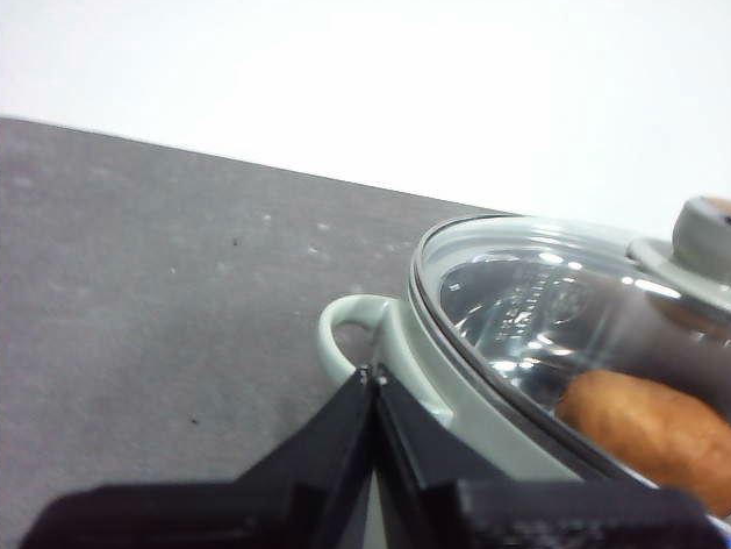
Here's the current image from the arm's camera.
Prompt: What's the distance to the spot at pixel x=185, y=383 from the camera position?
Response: 32.9 cm.

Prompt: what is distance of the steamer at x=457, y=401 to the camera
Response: 16.6 cm.

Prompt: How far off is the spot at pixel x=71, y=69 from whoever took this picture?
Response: 65.8 cm.

